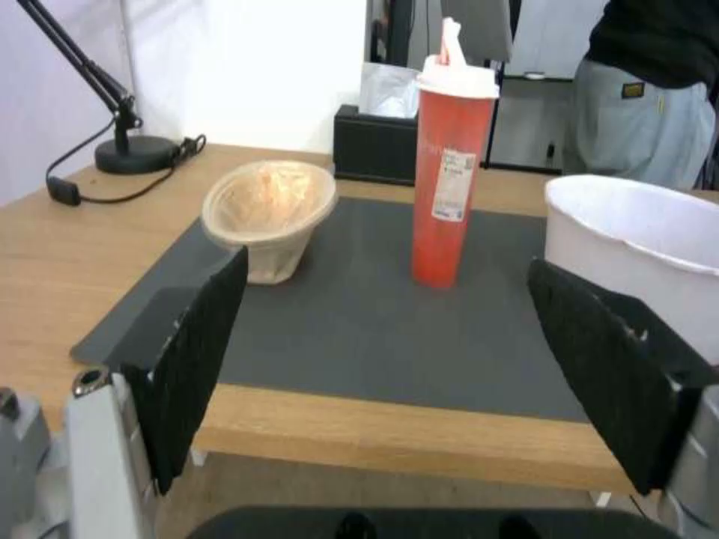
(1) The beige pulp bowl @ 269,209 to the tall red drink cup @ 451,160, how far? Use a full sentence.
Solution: The segment joining the beige pulp bowl @ 269,209 and the tall red drink cup @ 451,160 has a length of 0.256 metres.
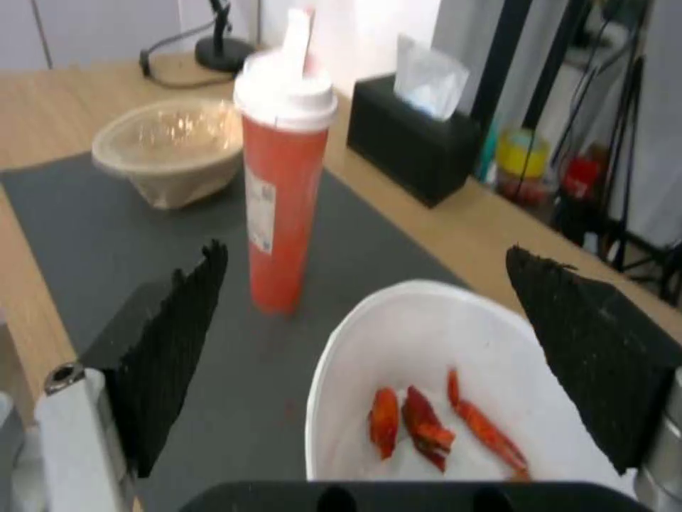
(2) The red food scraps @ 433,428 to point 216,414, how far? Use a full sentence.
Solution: The segment joining the red food scraps @ 433,428 and point 216,414 has a length of 0.191 metres.
